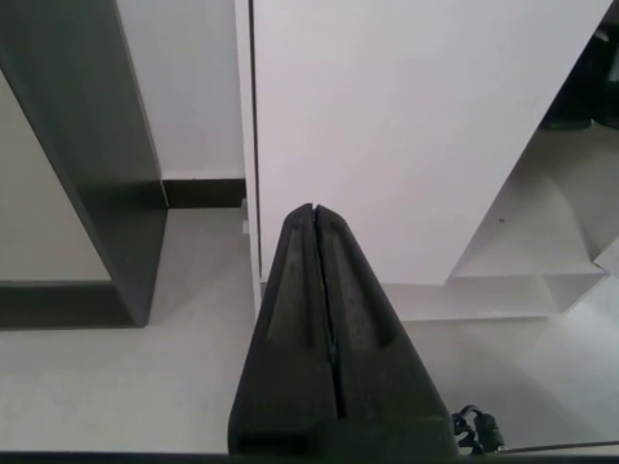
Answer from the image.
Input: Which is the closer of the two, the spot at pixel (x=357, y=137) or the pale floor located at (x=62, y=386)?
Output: the spot at pixel (x=357, y=137)
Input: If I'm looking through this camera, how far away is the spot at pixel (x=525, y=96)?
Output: around 35.2 centimetres
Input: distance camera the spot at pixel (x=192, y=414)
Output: around 55.7 centimetres
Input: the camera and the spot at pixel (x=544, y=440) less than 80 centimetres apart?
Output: yes
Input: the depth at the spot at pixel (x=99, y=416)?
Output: around 54.4 centimetres
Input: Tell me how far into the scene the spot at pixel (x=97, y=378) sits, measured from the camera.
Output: around 57.5 centimetres
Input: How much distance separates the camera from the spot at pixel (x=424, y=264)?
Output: around 53.3 centimetres
